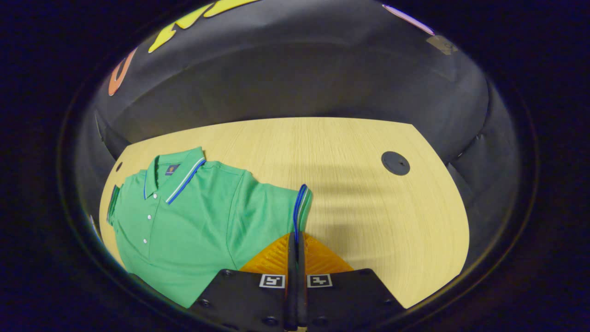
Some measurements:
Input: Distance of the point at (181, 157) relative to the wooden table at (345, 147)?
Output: 12 in
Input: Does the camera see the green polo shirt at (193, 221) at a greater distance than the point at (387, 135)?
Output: no
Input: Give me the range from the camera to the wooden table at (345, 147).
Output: 9 in
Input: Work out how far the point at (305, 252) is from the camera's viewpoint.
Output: 4 in
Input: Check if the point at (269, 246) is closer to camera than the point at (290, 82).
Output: yes
